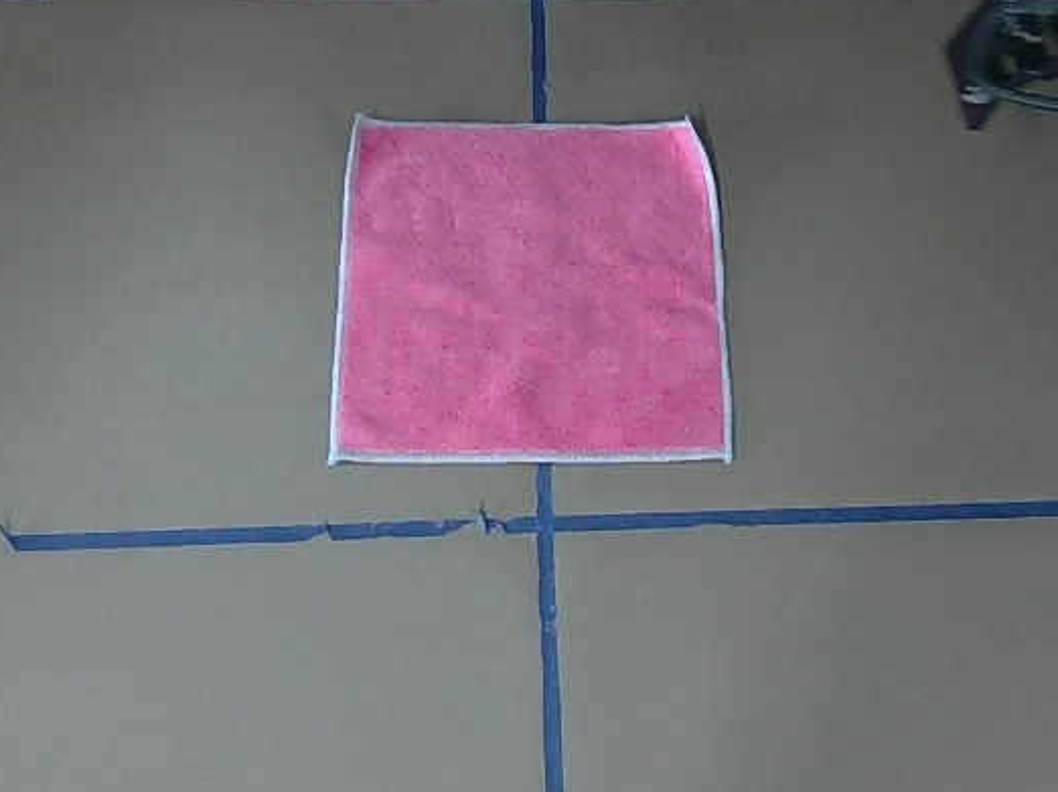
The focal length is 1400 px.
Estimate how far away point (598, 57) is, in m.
0.974
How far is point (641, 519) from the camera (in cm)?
83.6
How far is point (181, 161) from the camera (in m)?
0.924
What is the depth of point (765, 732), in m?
0.791
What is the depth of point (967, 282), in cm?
91.6
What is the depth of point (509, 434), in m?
0.853
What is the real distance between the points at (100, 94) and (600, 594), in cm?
48.2
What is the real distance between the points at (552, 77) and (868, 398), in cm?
30.9
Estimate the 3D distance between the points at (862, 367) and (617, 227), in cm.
18.2
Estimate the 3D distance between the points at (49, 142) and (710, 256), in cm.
44.3
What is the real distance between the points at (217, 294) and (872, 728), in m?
0.480
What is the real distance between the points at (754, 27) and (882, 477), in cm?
34.2
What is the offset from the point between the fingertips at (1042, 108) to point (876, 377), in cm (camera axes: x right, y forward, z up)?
-7.1, 11.9, -14.9
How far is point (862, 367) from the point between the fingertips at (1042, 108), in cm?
20.4
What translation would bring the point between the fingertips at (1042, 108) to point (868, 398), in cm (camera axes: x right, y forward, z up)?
-7.6, 11.6, -16.2
